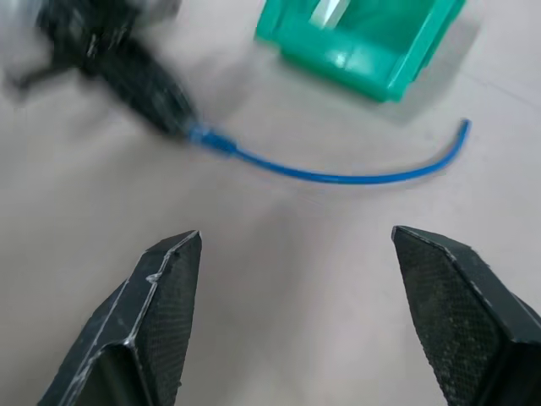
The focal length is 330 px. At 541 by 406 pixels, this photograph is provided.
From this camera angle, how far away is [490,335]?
0.060 meters

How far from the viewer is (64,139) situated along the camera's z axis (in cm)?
20.3

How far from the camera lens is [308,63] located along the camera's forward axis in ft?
0.838

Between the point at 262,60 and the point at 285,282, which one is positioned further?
the point at 262,60

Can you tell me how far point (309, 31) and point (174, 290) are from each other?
0.226 m

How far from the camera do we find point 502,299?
0.063m

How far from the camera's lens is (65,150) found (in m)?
0.199

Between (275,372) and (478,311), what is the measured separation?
100 mm

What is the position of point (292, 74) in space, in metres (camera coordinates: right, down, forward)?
(0.021, -0.100, 0.260)

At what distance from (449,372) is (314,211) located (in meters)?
0.123

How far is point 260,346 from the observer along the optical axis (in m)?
0.145

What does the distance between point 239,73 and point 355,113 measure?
3.66 inches

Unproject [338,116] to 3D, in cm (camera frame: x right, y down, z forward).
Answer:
(5.1, -6.1, 23.7)

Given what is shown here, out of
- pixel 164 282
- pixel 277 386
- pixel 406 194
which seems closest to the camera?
pixel 164 282

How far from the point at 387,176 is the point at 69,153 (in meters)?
0.194

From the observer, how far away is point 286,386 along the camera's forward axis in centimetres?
13.9

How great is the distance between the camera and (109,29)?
0.600 ft

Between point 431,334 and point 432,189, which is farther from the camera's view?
point 432,189

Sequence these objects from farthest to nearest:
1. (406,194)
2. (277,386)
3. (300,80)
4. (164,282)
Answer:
(300,80) → (406,194) → (277,386) → (164,282)

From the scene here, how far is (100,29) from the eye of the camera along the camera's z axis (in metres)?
0.180

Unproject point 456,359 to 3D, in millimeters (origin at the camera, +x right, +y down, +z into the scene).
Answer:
(40, 33, 69)

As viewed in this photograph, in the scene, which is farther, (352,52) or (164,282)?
(352,52)

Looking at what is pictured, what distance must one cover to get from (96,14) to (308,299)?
184 mm
